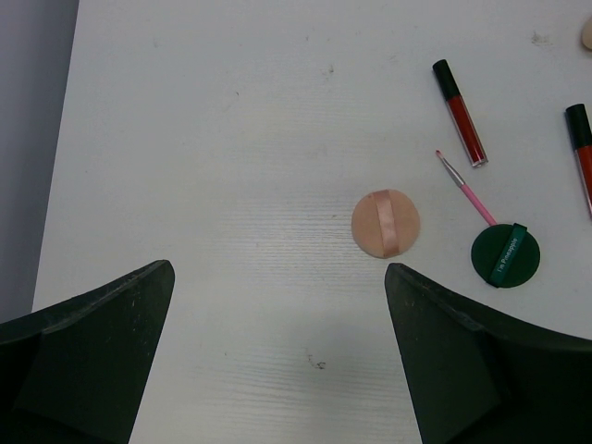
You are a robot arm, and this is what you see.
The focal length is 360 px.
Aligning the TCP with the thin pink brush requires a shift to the right.
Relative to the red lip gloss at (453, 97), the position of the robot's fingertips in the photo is lower.
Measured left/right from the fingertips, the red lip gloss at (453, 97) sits 14.8 centimeters right.
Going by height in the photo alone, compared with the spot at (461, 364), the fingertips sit higher.
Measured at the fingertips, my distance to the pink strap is 18.8 centimeters.
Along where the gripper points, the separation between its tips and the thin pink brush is 15.9 centimeters.
